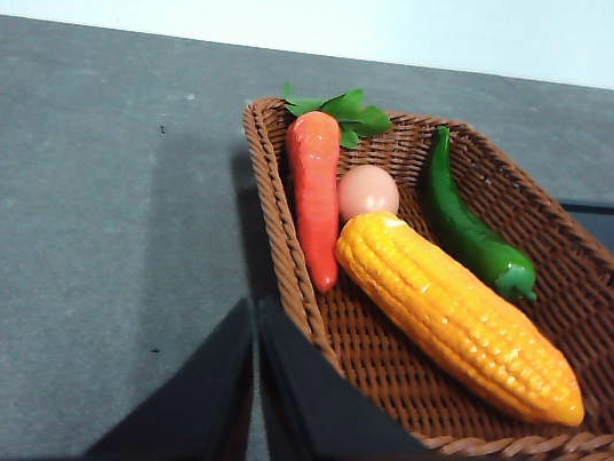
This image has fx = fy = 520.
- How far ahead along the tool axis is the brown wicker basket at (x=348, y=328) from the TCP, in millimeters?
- Approximately 136 mm.
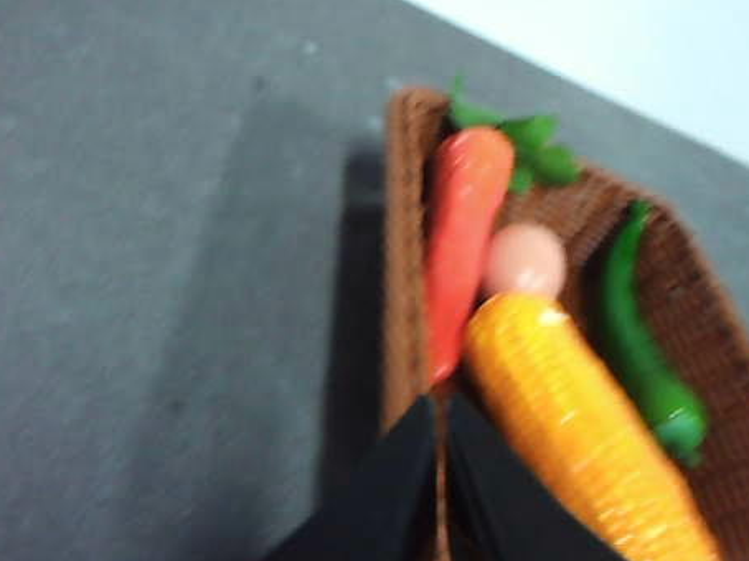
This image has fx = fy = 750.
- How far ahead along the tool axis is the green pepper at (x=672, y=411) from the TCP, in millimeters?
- Approximately 172 mm.
